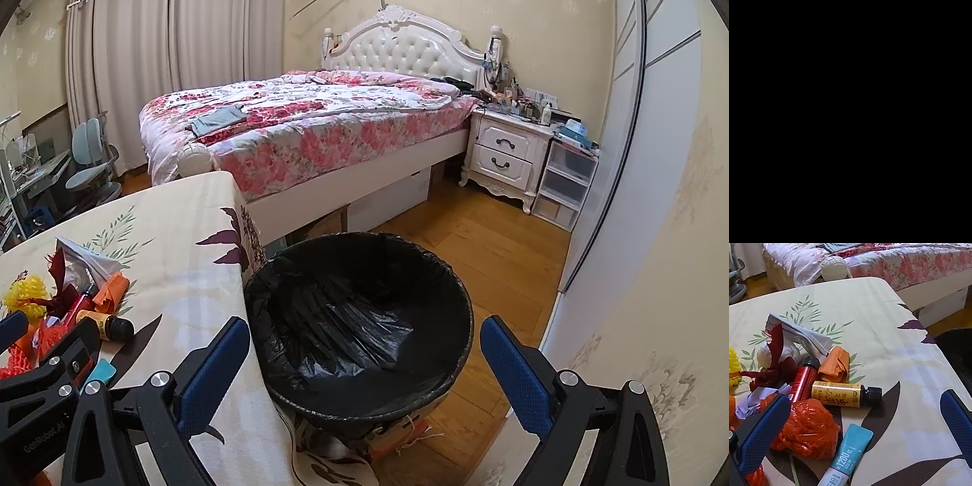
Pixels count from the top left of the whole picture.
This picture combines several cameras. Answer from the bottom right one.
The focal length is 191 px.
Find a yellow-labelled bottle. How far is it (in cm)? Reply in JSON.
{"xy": [845, 394], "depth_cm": 17.6}
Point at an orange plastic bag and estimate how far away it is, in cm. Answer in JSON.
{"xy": [808, 428], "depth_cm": 13.0}
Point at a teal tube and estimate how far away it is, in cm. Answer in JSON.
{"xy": [840, 469], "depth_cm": 12.9}
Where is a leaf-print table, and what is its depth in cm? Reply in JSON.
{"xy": [893, 331], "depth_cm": 28.5}
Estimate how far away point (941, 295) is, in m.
1.163
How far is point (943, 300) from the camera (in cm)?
125.7
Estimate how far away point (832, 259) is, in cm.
59.1
